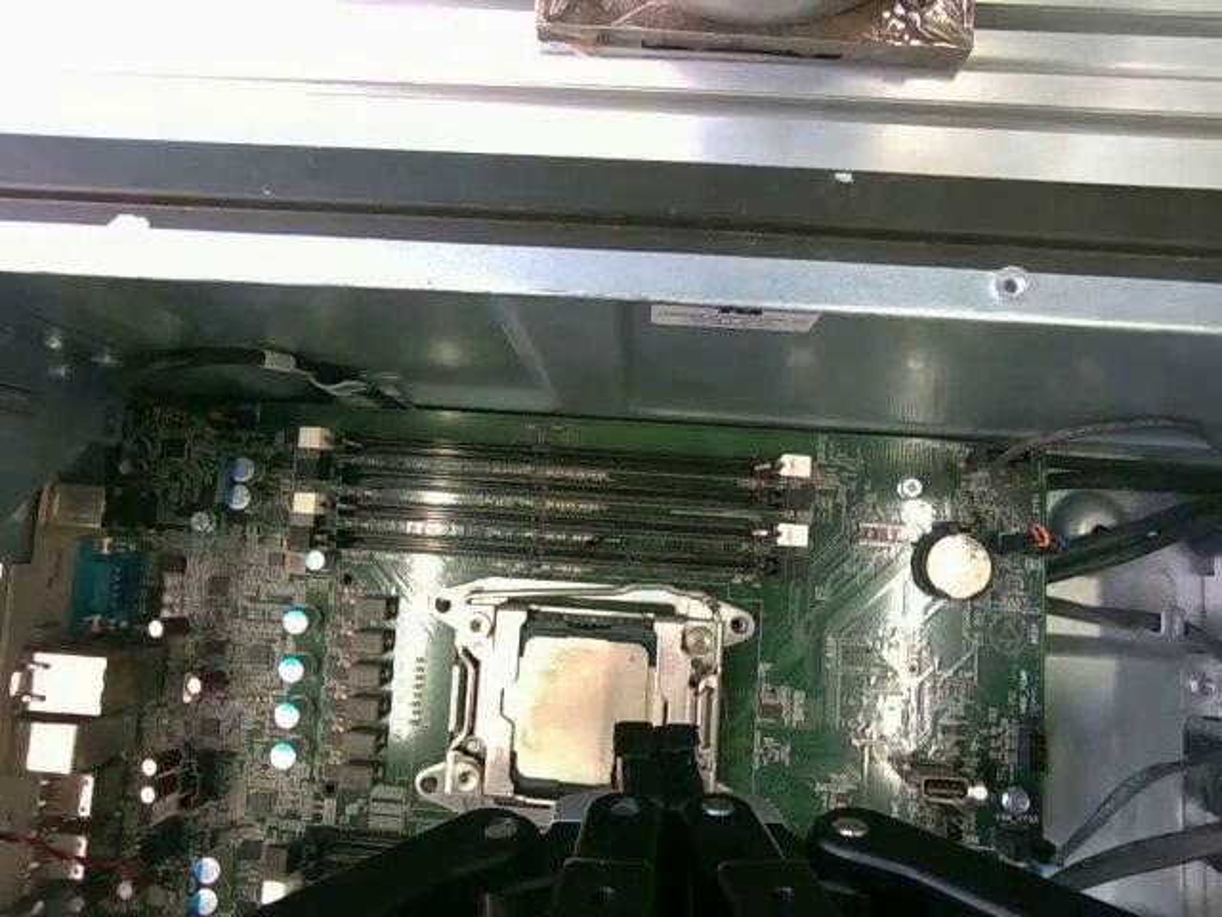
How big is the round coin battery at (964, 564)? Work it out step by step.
Real span ≈ 2.4 cm
Edge pixels: (913, 564), (993, 564)
Apparent span = 993 − 913 = 80 px
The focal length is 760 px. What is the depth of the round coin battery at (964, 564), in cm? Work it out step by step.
Depth = focal length × real span / apparent span = 760 × 2.4 / 80 = 22.8 cm
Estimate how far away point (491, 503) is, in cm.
24.4
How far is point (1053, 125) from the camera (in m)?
0.272
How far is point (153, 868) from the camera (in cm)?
23.4
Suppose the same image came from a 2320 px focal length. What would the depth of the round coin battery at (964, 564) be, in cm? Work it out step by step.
Depth = focal length × real span / apparent span = 2320 × 2.4 / 80 = 69.6 cm
